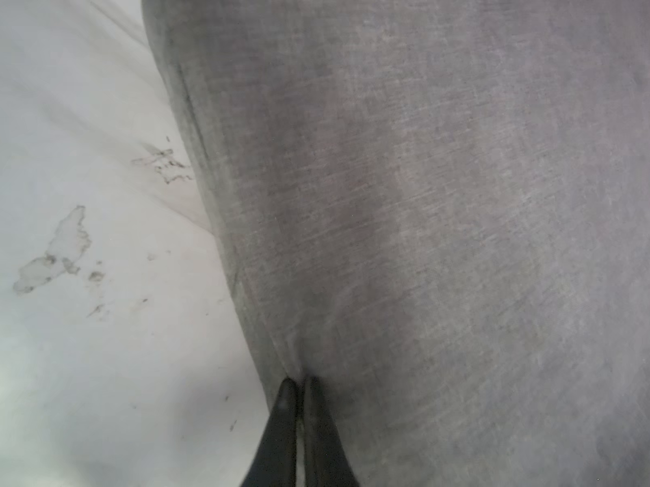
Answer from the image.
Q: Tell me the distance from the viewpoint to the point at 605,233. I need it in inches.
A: 6.1
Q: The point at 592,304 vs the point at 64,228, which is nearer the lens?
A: point at 64,228
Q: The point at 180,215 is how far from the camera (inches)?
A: 3.9
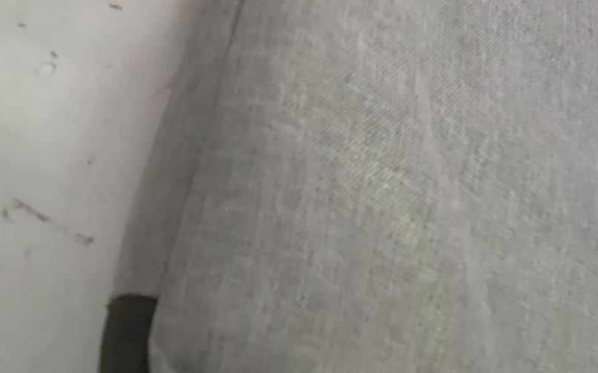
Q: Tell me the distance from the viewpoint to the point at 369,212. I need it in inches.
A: 4.1
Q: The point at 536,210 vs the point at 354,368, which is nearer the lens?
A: point at 354,368
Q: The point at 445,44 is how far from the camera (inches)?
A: 5.3
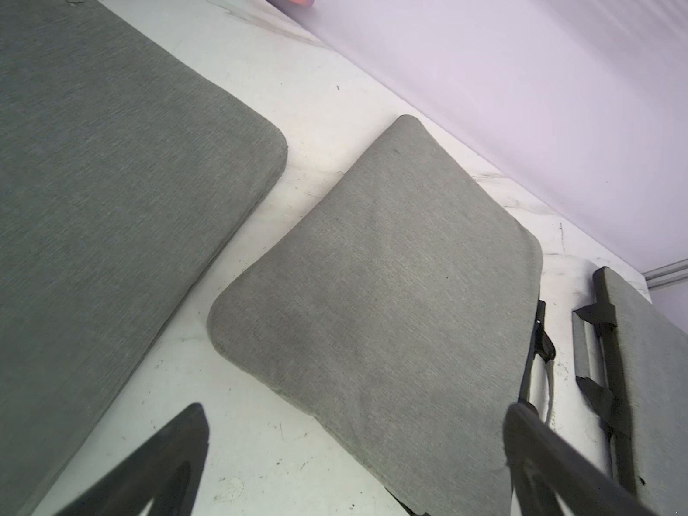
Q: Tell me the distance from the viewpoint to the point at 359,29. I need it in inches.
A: 18.3
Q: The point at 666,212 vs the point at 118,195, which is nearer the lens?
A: point at 118,195
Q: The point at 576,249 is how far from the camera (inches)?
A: 22.2
